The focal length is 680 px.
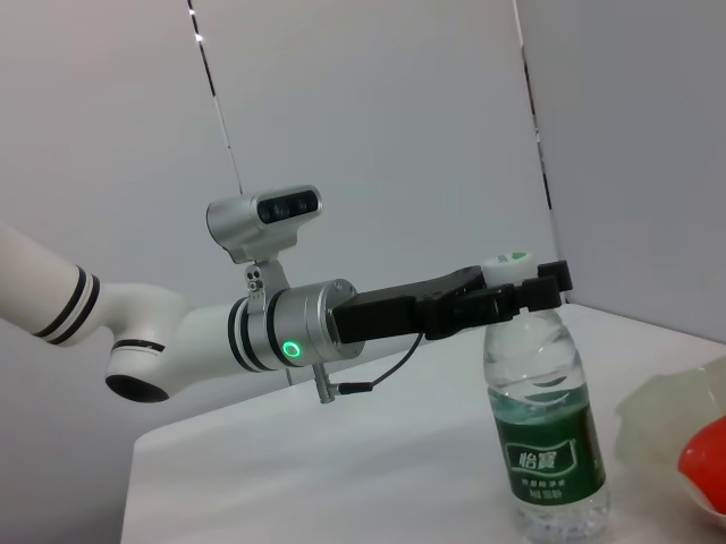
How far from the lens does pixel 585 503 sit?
1.420 ft

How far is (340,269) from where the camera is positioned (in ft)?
2.987

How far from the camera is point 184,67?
81.7 centimetres

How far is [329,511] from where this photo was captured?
21.59 inches

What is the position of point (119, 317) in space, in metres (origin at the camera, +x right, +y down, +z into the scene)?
(-0.198, 0.035, 0.546)

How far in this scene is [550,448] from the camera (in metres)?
0.422

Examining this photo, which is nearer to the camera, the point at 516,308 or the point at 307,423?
the point at 516,308

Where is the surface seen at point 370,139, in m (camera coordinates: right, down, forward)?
(-0.001, -0.174, 0.890)

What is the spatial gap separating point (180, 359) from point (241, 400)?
1.206ft

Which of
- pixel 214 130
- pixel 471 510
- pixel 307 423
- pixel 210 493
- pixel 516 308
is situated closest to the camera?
pixel 516 308

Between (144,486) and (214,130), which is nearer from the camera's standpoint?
(144,486)

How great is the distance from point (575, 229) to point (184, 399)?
0.560 meters

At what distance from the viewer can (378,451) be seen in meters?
0.636

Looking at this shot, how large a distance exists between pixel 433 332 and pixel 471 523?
15.3 centimetres

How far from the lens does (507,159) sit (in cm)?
94.2

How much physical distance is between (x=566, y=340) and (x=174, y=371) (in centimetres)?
29.9

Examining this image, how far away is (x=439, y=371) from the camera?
2.654 feet

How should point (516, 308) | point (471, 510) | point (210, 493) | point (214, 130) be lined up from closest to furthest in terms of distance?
point (516, 308), point (471, 510), point (210, 493), point (214, 130)

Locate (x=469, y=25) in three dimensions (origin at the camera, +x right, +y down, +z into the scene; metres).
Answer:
(0.127, -0.322, 0.896)

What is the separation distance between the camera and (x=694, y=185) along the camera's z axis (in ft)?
2.274

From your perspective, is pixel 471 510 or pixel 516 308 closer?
pixel 516 308

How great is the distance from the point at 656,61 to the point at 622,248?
23.4 cm

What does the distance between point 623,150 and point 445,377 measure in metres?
0.328
